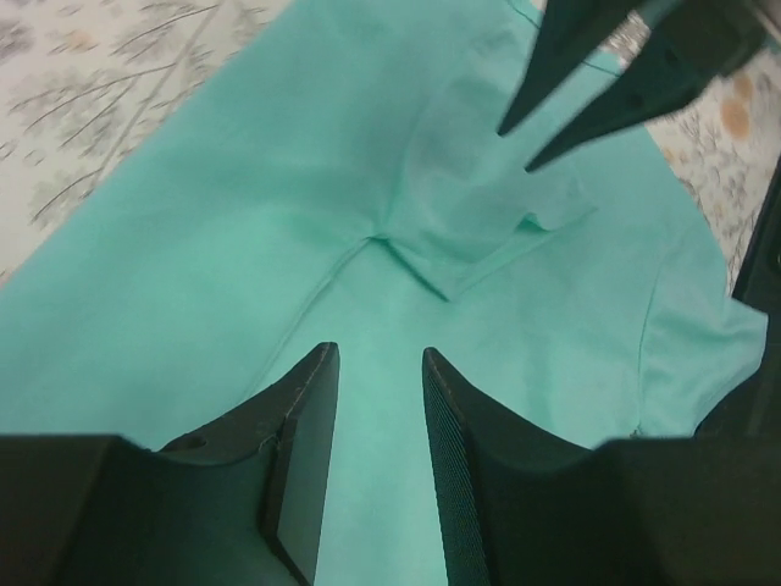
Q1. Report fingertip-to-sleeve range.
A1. 33.2 cm

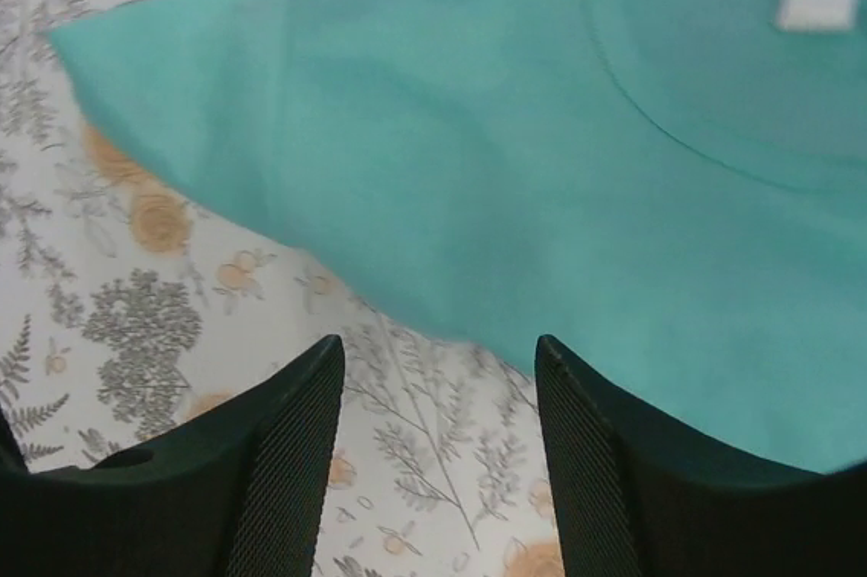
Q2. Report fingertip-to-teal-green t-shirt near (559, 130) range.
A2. 12.8 cm

